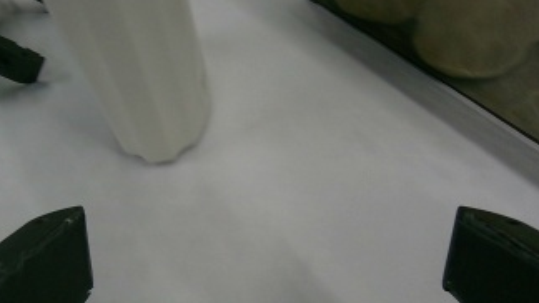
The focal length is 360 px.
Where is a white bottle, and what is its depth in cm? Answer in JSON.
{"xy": [130, 37], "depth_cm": 13.7}
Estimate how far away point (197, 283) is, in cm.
15.8
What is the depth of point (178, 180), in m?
0.19
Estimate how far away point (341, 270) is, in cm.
15.5
